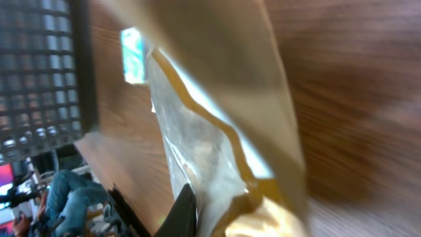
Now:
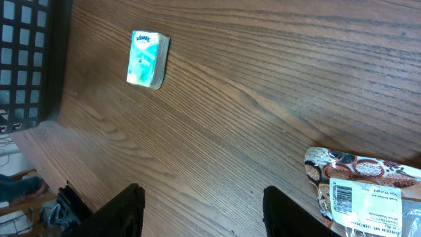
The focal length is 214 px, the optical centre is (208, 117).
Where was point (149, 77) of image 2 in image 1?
[140, 72]
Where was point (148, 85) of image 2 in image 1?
[141, 80]
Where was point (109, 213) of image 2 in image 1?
on the gripper
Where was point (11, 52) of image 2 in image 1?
[48, 77]
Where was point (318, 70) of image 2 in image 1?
[297, 13]
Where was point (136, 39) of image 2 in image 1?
[124, 37]
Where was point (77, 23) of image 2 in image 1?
[96, 40]
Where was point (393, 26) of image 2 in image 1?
out of view
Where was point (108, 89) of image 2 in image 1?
[123, 94]
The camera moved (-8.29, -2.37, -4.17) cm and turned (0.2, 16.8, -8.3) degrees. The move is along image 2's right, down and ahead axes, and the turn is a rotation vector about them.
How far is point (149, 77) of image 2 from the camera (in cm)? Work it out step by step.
Same point in image 1: (140, 72)
Lens distortion: small
Without the rotation = (140, 72) rotated by (-0.2, -16.8, 8.3) degrees = (71, 50)
Shift in x = 71 - 149 = -78 px
Pixels from centre = 71 - 208 = -137 px
Depth = (focal length * move right - pixels from centre * move ahead) / shift = (214 * (-8.29) - (-137) * (-4.17)) / (-78) = (-1774.06 - 571.29) / (-78) = -2345.35 / (-78) = 30.1 cm
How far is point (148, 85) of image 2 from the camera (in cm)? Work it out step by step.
Same point in image 1: (141, 80)
Lens distortion: small
Without the rotation = (141, 80) rotated by (-0.2, -16.8, 8.3) degrees = (70, 60)
Shift in x = 70 - 148 = -78 px
Pixels from centre = 70 - 208 = -138 px
Depth = (focal length * move right - pixels from centre * move ahead) / shift = (214 * (-8.29) - (-138) * (-4.17)) / (-78) = (-1774.06 - 575.46) / (-78) = -2349.52 / (-78) = 30.1 cm
